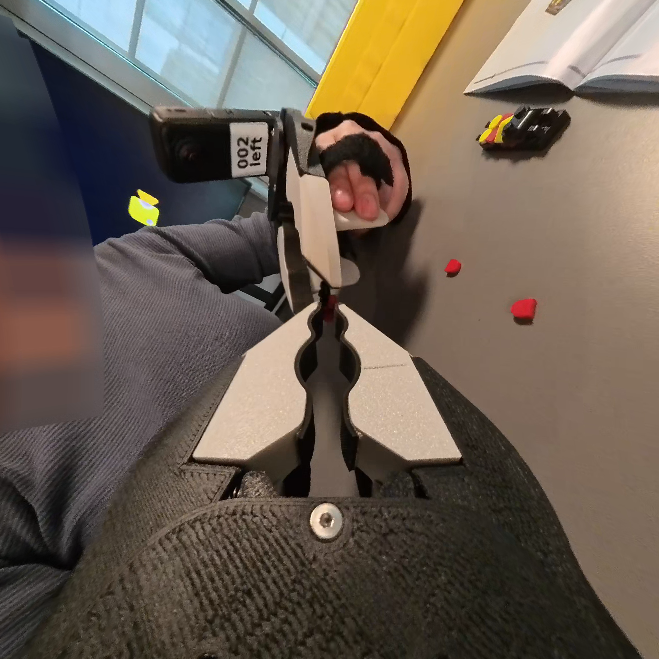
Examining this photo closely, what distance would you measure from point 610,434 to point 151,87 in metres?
3.295

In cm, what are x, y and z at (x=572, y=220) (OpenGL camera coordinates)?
(10.0, 4.5, -11.4)

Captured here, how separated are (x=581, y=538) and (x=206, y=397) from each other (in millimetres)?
112

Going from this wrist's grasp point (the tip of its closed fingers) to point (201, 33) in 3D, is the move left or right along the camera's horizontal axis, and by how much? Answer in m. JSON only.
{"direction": "left", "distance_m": 0.973}

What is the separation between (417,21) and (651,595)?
0.500 metres

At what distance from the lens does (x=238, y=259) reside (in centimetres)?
42.2

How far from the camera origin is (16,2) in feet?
6.080

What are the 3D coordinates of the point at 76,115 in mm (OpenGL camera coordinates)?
(-1065, 901, -1164)

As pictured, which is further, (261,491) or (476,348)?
(476,348)

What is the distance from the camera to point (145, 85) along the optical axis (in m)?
2.214

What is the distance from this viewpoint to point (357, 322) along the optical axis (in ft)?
0.376

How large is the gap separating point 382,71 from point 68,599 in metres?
0.476

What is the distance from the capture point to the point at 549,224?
0.402 feet

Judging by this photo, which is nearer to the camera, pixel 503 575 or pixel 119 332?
pixel 503 575

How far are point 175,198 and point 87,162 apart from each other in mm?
362

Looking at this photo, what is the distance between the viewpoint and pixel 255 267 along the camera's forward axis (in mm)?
439

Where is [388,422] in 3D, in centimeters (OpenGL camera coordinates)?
(1.6, -2.5, -7.3)

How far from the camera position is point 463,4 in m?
0.333

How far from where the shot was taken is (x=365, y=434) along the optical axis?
7.0 cm

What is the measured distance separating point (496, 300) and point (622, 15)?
5.51 inches

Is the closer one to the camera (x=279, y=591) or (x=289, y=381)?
(x=279, y=591)

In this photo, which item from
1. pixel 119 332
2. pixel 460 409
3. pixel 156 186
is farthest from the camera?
pixel 156 186

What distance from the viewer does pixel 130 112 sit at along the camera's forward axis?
3.914 feet

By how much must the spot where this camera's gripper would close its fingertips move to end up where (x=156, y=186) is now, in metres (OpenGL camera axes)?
(-0.848, 0.690, -1.204)

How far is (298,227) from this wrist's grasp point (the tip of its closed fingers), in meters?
0.048

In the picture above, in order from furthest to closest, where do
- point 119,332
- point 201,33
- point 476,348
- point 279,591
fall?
point 201,33, point 119,332, point 476,348, point 279,591

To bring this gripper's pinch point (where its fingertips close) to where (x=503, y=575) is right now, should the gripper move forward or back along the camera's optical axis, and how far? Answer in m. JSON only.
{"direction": "back", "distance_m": 0.110}
